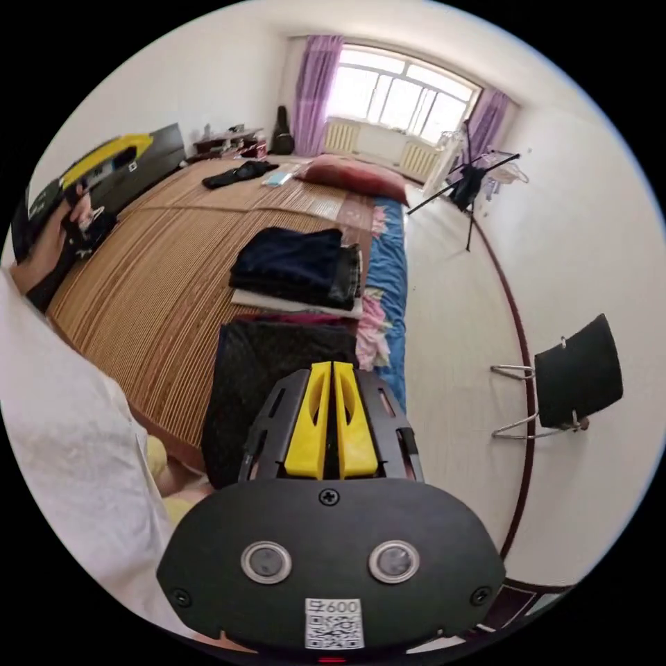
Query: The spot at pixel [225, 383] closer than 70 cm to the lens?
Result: Yes
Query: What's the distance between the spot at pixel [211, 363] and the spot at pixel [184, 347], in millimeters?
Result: 122 mm
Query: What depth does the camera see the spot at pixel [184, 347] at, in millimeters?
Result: 507 mm
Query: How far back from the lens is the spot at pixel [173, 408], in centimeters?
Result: 43.0 cm
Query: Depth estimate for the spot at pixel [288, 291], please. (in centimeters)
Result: 57.6 cm
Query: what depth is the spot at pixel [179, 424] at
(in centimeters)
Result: 41.4 cm
